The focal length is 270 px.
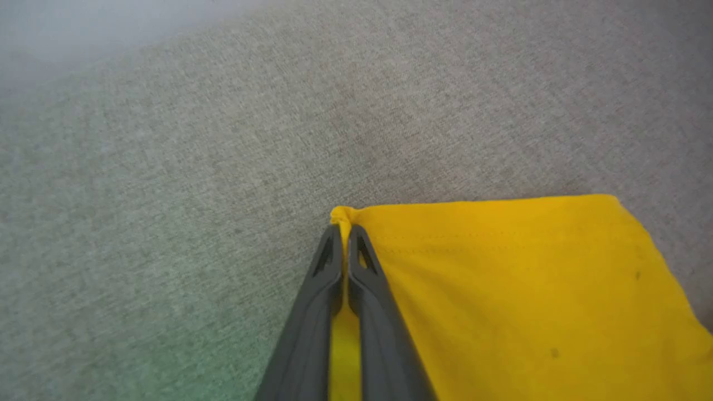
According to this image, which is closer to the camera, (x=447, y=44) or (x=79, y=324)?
(x=79, y=324)

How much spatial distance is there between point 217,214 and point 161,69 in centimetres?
8.3

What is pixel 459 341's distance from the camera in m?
0.098

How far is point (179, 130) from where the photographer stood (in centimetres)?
11.9

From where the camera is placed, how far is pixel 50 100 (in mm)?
121

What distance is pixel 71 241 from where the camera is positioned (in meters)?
0.099

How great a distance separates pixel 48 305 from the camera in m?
0.091

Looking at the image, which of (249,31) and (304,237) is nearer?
(304,237)

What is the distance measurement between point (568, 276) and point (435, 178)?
67mm

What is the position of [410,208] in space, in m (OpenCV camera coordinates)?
(0.023, 0.006, 0.113)

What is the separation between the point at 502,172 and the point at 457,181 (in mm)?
23

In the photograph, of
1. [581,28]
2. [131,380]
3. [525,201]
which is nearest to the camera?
[131,380]

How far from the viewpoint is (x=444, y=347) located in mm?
97

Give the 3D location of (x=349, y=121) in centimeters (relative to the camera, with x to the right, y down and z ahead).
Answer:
(-0.2, -3.3, 12.6)

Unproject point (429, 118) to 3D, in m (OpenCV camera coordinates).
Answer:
(0.036, -0.036, 0.131)

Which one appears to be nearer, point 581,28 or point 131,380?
point 131,380

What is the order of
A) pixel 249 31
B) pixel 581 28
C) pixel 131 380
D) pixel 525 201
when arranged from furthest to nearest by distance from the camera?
1. pixel 581 28
2. pixel 249 31
3. pixel 525 201
4. pixel 131 380

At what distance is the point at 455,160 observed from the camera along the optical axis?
0.406 feet

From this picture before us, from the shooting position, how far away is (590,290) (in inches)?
4.26

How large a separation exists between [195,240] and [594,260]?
163 millimetres

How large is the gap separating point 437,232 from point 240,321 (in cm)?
8.0

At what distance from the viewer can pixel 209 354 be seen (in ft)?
0.299

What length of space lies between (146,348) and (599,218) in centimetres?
18.6
